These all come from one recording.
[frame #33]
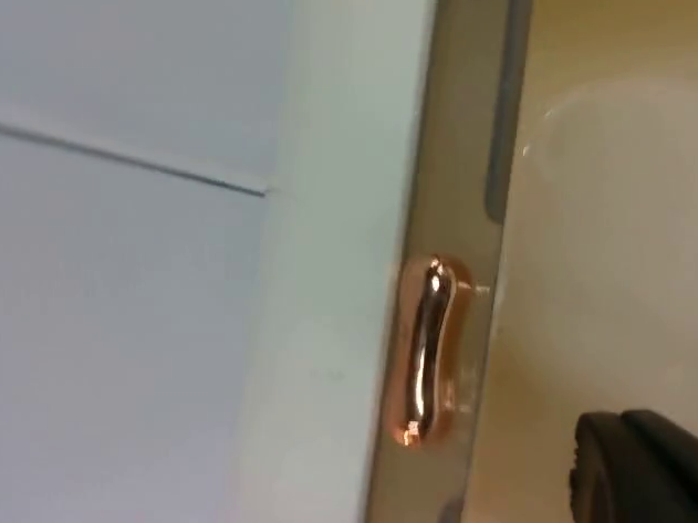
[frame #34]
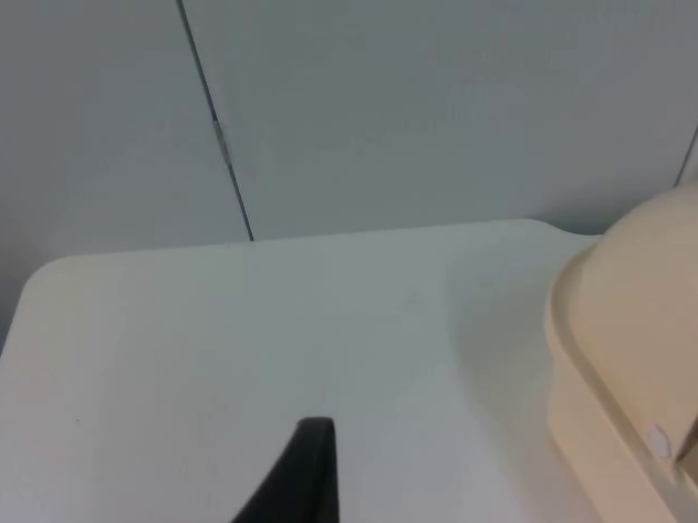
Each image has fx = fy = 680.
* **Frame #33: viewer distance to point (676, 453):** 3.9 inches
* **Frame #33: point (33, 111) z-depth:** 13.0 inches
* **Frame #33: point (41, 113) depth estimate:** 13.1 inches
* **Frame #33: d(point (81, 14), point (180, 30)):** 2.0 inches
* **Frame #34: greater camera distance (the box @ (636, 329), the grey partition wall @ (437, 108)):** the grey partition wall
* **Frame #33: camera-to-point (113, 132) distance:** 14.2 inches
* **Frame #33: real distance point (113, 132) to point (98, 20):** 2.2 inches
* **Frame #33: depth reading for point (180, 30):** 14.1 inches
